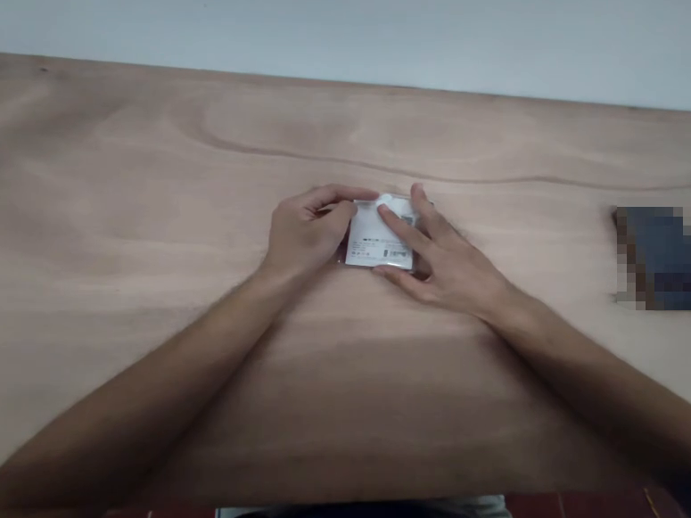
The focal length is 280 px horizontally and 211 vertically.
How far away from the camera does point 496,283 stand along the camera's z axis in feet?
0.789

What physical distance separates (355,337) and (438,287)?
0.099 m

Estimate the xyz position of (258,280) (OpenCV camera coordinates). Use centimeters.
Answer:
(-6.9, 2.4, 22.6)

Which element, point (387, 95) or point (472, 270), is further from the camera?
point (387, 95)

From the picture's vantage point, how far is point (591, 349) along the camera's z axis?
0.218 meters

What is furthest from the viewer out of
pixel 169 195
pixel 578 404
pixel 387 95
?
pixel 387 95

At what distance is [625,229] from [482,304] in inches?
9.74

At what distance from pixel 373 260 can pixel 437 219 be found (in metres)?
0.078

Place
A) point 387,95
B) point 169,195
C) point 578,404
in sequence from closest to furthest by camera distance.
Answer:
point 578,404, point 169,195, point 387,95

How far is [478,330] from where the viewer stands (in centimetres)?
26.6

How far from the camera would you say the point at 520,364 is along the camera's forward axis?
251mm

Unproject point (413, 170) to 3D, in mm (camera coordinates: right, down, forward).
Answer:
(83, -139, 346)

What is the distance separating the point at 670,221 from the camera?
1.072 feet

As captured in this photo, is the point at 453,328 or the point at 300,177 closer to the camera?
the point at 453,328

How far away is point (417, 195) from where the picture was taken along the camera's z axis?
27.3 centimetres

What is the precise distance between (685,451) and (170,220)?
0.515 meters

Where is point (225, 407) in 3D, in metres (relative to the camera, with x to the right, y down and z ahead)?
(-0.100, 0.165, 0.226)

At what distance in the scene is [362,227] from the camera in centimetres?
27.8

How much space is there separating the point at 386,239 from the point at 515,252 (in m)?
0.150

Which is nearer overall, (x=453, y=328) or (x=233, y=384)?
(x=233, y=384)

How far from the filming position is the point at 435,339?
260 mm

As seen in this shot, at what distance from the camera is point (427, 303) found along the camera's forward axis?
0.820 feet

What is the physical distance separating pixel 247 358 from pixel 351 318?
0.103 m
